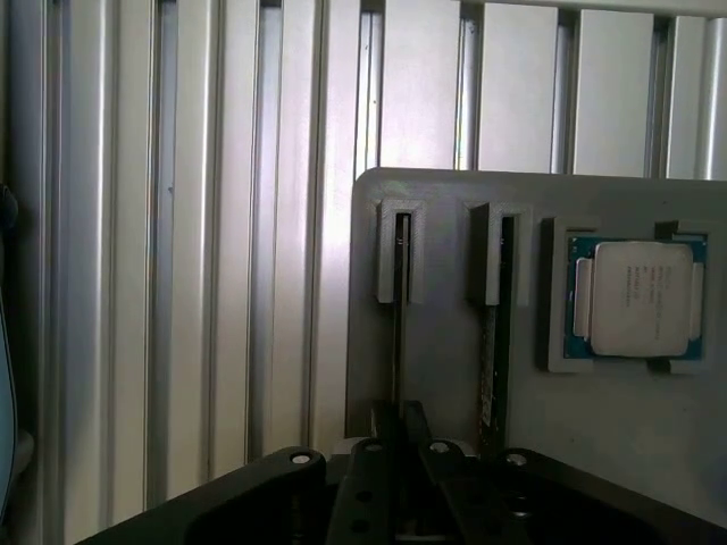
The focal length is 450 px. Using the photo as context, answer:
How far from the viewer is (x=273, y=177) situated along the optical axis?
0.178 m

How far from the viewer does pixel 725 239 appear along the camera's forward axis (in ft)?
0.575

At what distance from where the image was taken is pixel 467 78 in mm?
181

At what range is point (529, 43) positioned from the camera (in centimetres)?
17.9

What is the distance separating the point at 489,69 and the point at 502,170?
0.135 feet

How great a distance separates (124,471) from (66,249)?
0.091m

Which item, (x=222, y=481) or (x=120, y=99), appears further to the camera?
(x=120, y=99)

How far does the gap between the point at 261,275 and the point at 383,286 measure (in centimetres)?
5.5

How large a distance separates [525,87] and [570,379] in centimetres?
11.8

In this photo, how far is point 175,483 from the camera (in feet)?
0.582

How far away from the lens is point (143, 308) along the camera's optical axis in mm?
176

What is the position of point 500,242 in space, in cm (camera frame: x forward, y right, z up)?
(15.1, 4.7, 1.2)

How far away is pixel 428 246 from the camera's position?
6.79 inches

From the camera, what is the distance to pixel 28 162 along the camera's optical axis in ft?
0.562

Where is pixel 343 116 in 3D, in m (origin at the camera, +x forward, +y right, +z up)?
(0.177, -0.008, 0.064)

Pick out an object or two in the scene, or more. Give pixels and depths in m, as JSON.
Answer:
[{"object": "ram", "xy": [400, 330], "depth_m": 0.167}]
